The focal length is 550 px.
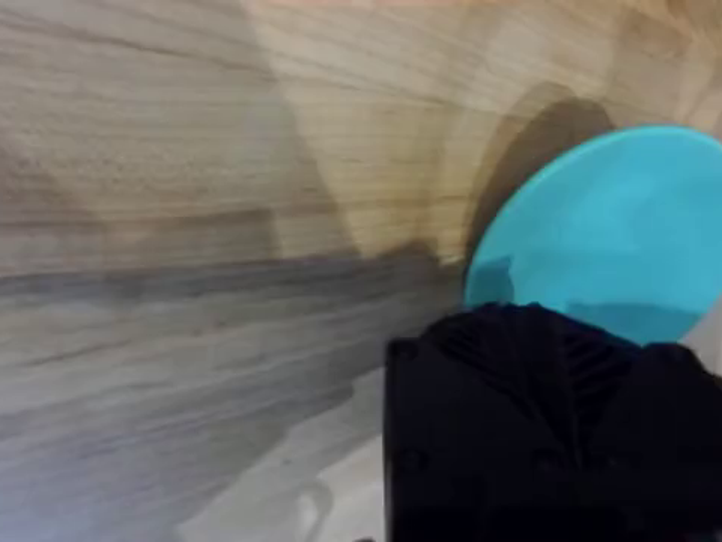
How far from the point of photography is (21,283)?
109 millimetres

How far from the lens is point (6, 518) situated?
123 mm

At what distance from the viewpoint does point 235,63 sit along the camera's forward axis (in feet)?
0.395

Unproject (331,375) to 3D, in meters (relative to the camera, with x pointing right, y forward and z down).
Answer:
(-0.009, 0.172, 0.033)

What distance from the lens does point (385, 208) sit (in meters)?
0.162

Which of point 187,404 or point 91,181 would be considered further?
point 187,404

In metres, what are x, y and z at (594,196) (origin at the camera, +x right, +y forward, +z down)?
(0.088, 0.204, -0.028)

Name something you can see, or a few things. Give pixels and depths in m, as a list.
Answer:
- plate (617, 226): 0.210 m

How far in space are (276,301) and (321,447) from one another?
0.060 metres

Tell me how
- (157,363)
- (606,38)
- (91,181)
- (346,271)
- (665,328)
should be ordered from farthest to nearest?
(665,328) > (606,38) > (346,271) > (157,363) > (91,181)

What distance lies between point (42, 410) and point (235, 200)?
0.062m

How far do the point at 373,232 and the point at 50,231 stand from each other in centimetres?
8.4

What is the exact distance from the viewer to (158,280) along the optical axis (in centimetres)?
12.6

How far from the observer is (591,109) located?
21.2 centimetres

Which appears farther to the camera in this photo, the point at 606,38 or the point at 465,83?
the point at 606,38

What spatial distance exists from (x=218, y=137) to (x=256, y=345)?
0.056 m

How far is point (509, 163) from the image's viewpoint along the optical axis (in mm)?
191

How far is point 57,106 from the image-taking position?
103 millimetres
